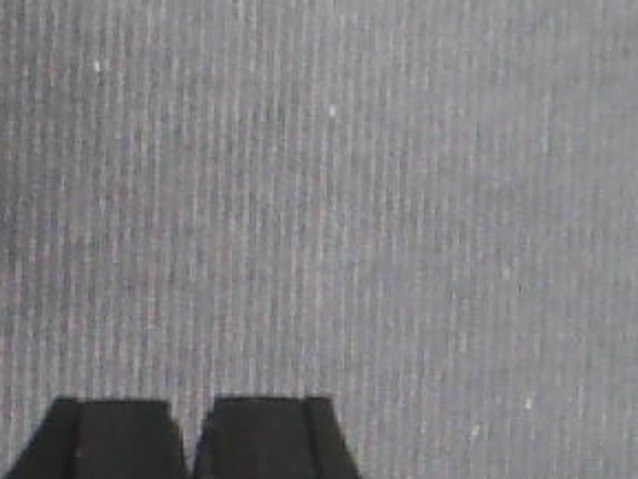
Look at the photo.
<question>Tell me the distance between the camera and pixel (96, 43).</question>
<answer>Roughly 19.8 cm</answer>
<question>Tell me if pixel (272, 254) is beyond 14 cm from the camera.</question>
<answer>Yes</answer>
<question>What's the camera depth reading for pixel (115, 378)?</question>
<answer>Roughly 20.5 cm</answer>
